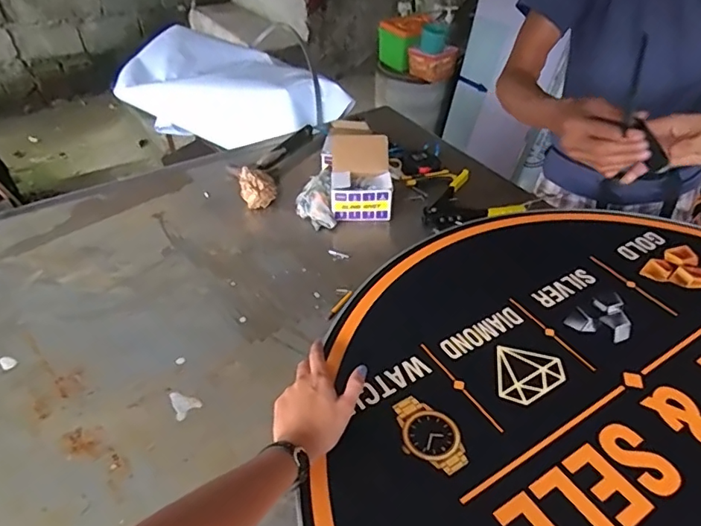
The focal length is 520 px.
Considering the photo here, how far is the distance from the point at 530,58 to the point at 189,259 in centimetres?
77.2

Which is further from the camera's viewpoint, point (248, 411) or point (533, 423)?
point (248, 411)

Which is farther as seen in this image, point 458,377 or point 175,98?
point 175,98

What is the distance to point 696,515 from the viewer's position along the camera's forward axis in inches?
20.21

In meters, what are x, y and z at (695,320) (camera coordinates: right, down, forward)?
(0.489, 0.082, 0.718)

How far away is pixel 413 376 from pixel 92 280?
2.325 ft

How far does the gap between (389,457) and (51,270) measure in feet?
2.73

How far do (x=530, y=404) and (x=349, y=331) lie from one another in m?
0.25

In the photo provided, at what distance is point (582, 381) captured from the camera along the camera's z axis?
64.1 cm

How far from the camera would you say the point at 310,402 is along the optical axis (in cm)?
56.8

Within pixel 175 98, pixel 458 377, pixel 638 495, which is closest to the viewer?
pixel 638 495

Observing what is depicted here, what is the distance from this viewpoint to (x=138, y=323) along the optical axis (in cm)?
94.3

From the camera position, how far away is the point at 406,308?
764mm

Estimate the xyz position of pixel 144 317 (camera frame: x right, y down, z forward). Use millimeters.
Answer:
(-374, 100, 956)

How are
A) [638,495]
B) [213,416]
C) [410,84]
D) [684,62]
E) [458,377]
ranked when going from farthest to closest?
[410,84] → [684,62] → [213,416] → [458,377] → [638,495]

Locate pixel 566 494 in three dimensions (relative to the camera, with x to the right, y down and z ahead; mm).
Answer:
(227, 243, 537)

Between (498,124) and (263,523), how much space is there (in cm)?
207.0

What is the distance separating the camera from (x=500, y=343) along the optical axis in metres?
0.69

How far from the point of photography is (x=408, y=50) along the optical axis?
8.305ft

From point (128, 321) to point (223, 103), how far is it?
1.18 meters

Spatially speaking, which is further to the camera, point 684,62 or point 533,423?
point 684,62

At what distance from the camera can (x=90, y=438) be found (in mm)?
766

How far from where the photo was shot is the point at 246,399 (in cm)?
80.7
